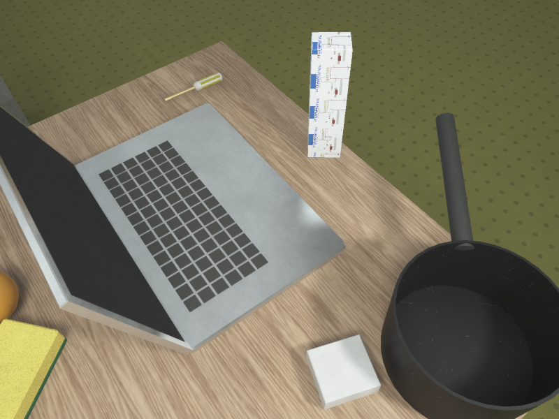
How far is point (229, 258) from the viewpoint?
1.927 feet

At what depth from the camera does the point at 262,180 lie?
662mm

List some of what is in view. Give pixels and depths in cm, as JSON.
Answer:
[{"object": "laptop", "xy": [163, 228], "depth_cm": 61.6}, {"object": "screwdriver", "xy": [200, 84], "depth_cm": 78.8}, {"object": "box", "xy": [328, 92], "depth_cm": 60.4}, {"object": "pot", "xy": [471, 320], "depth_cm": 54.1}]

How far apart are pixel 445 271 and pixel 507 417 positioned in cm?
16.6

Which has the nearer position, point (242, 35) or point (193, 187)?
point (193, 187)

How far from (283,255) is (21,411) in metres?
0.323

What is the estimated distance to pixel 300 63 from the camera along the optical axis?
6.499 ft

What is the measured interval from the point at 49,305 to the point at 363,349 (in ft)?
1.225

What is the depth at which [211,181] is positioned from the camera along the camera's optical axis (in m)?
0.662

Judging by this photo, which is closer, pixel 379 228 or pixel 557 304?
pixel 557 304

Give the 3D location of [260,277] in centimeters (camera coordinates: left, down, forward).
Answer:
(2.2, 8.2, 57.1)

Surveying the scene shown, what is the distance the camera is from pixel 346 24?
214.8cm

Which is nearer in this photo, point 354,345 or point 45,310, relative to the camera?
point 354,345

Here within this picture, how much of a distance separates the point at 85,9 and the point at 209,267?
2.151m

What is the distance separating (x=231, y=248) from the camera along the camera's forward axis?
0.595 m

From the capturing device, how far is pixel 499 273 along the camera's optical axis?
20.36 inches

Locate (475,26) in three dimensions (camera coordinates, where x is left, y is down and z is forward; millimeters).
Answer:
(-877, -821, 2116)

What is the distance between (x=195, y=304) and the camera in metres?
0.550
